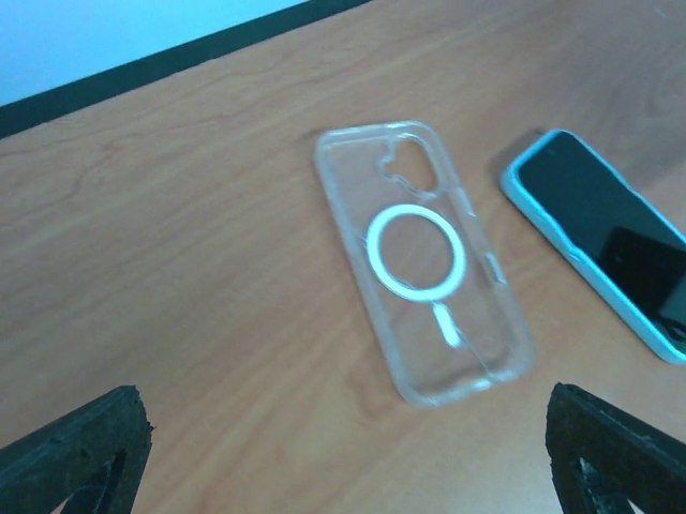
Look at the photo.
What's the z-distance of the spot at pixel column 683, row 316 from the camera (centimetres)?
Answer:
Roughly 24.1 centimetres
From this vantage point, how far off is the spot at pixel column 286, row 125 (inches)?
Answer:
Roughly 9.4 inches
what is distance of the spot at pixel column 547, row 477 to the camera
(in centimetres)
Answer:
Roughly 19.5 centimetres
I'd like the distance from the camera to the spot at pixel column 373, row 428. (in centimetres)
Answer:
Roughly 18.5 centimetres
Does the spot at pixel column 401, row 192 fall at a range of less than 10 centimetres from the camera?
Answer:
Nope
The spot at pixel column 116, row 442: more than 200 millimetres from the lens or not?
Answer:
Nope
